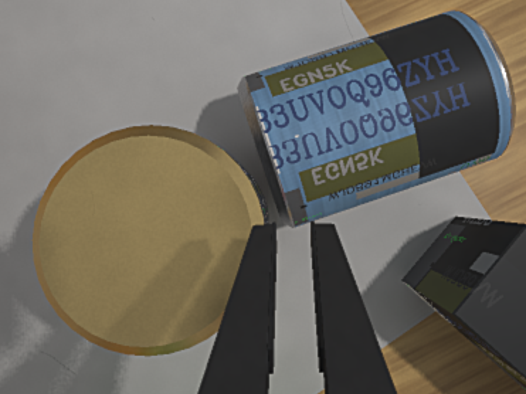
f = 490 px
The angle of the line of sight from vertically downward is 1°.
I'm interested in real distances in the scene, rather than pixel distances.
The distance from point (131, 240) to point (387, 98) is 11.1 centimetres.
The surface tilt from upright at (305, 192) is 52°.
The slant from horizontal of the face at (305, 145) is 7°.
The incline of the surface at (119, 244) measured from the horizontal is 0°.
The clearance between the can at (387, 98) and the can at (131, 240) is 0.4 centimetres.
